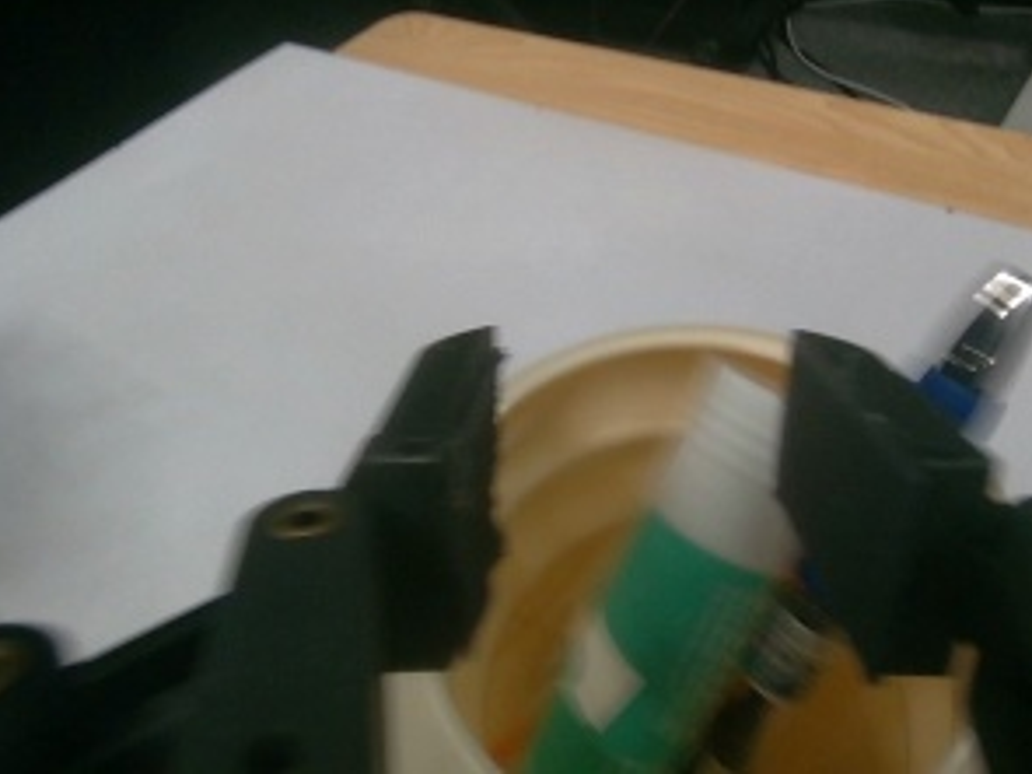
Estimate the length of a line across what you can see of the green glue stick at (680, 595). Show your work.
Actual size: about 2.3 cm
Edge pixels: (620, 564), (753, 634)
Size in the image = sqrt((753 - 620)^2 + (634 - 564)^2) = 150 px
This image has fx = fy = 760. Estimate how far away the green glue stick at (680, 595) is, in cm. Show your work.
Distance = focal length * actual size / size in the image = 760 * 2.3 / 150 = 11.7 cm
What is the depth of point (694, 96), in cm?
41.2
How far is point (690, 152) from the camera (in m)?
0.344
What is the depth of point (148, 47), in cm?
94.0
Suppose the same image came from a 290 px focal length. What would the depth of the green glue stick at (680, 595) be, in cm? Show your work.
Distance = focal length * actual size / size in the image = 290 * 2.3 / 150 = 4.4 cm
